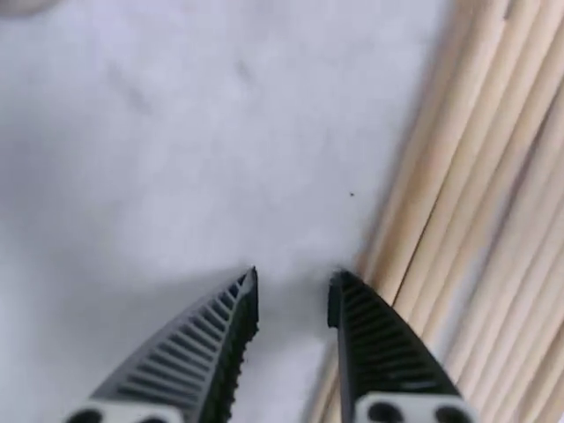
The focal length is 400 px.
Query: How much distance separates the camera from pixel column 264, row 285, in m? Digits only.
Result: 0.137
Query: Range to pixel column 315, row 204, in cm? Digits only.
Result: 12.5
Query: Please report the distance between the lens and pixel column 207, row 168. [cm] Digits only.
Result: 12.1
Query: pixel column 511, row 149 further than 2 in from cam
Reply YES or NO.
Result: YES
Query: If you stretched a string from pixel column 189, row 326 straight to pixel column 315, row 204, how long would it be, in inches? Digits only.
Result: 2.0
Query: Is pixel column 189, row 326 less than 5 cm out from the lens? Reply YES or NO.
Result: NO
